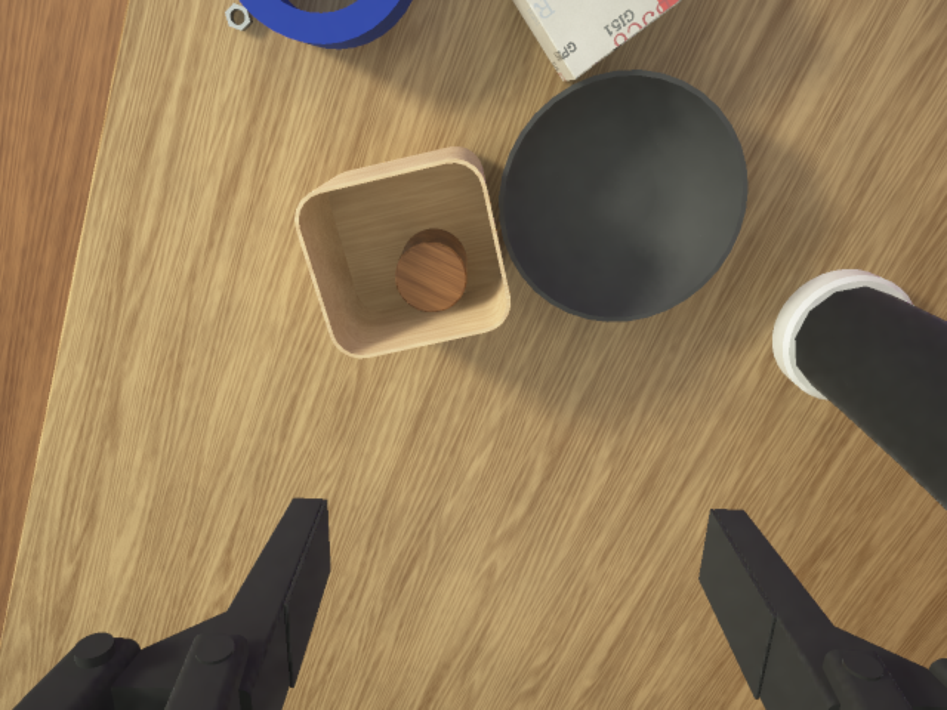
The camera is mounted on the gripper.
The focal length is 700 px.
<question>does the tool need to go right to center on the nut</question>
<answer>No.</answer>
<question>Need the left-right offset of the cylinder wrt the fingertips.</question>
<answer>33 millimeters to the left.</answer>
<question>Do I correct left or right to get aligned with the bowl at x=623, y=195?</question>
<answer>Right.</answer>
